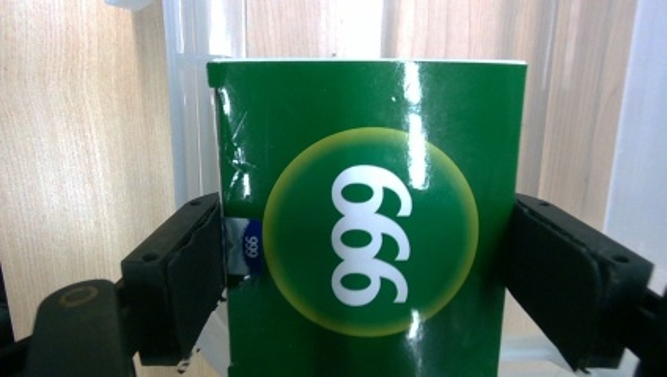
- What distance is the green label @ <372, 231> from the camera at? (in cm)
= 8.1
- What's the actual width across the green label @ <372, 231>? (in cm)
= 5.2
